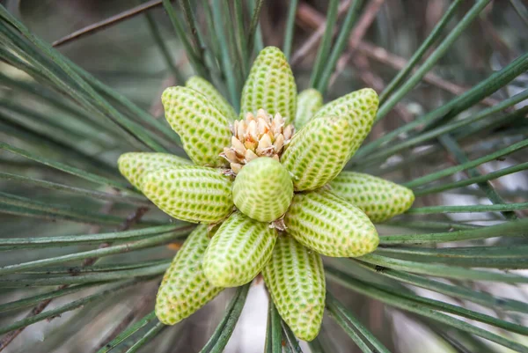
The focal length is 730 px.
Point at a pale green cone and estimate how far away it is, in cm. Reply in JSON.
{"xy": [297, 286], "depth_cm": 13.2}
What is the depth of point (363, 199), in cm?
14.4
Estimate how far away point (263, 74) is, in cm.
14.6
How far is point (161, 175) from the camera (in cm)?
12.9
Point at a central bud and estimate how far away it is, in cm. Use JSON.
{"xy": [257, 139], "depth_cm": 14.2}
